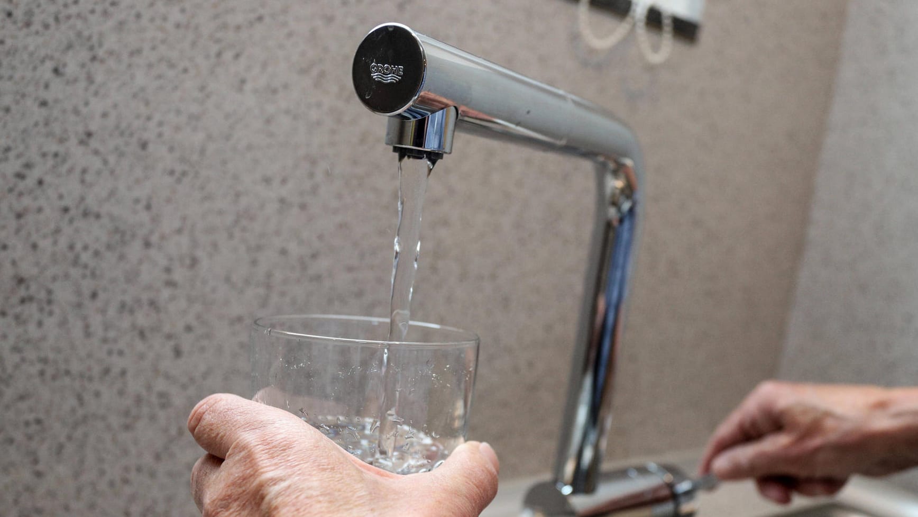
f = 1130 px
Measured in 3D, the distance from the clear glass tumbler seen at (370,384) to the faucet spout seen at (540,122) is 5 inches.
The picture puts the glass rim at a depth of 16 inches.
